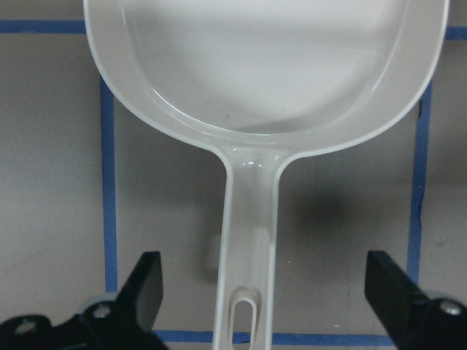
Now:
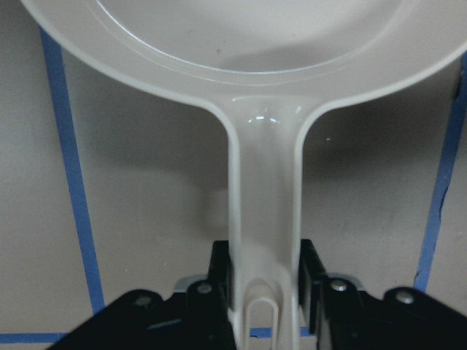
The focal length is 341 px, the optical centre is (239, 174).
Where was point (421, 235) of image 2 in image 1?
[404, 240]
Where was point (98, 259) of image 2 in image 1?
[118, 252]
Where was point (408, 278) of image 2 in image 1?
hidden
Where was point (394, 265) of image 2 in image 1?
hidden
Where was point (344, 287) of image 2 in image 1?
on the gripper
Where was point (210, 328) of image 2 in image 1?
on the gripper
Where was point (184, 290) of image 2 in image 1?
on the gripper
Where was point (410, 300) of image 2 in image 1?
on the gripper
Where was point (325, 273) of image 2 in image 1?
on the gripper
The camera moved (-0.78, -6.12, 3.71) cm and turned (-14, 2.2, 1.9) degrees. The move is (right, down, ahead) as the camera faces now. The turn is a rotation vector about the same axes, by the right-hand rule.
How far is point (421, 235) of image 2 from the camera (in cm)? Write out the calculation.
In image 1: (404, 240)
Lens distortion: small
With the camera's turn undone = (404, 240) rotated by (14, -2.2, -1.9) degrees = (386, 150)
Shift in y = 150 − 235 = -85 px
Pixels from centre = 150 − 174 = -24 px
Depth = (focal length × move down − pixels from centre × move ahead) ÷ shift = (341 × (-6.12) − (-24) × 3.71) ÷ (-85) = (-2086.92 − (-89.04)) ÷ (-85) = -1997.88 ÷ (-85) = 23.5 cm
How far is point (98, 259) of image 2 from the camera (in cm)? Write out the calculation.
In image 1: (118, 252)
Lens distortion: small
With the camera's turn undone = (118, 252) rotated by (14, -2.2, -1.9) degrees = (108, 172)
Shift in y = 172 − 259 = -87 px
Pixels from centre = 172 − 174 = -2 px
Depth = (focal length × move down − pixels from centre × move ahead) ÷ shift = (341 × (-6.12) − (-2) × 3.71) ÷ (-87) = (-2086.92 − (-7.42)) ÷ (-87) = -2079.5 ÷ (-87) = 23.9 cm
